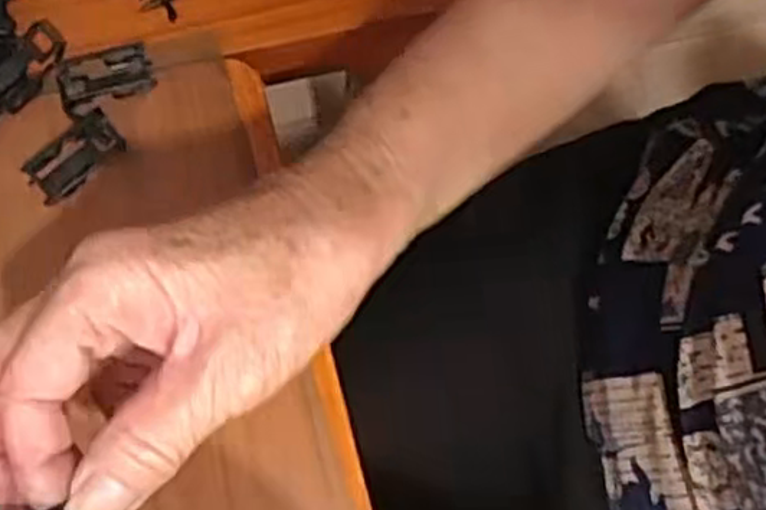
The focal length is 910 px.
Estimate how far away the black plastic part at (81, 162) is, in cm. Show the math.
Edge pixels: (31, 185), (110, 119)
Physical size: about 4.3 cm
Size in pixels = sqrt((110 - 31)^2 + (185 - 119)^2) = 103 px
Depth = focal length * physical size / size in pixels = 910 * 4.3 / 103 = 38.0 cm
